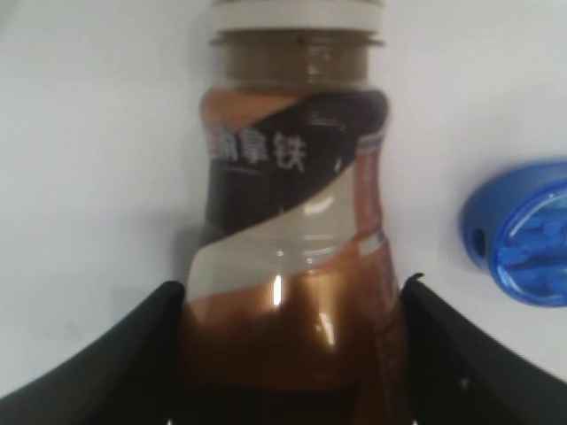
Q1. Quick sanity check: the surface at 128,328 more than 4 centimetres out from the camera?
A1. Yep.

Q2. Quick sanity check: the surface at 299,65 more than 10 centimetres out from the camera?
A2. Nope.

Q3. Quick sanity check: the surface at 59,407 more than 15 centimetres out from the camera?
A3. Nope.

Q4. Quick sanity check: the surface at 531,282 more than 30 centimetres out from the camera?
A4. Nope.

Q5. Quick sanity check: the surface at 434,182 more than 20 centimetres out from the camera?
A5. Nope.

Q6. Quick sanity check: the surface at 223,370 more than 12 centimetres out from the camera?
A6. Nope.

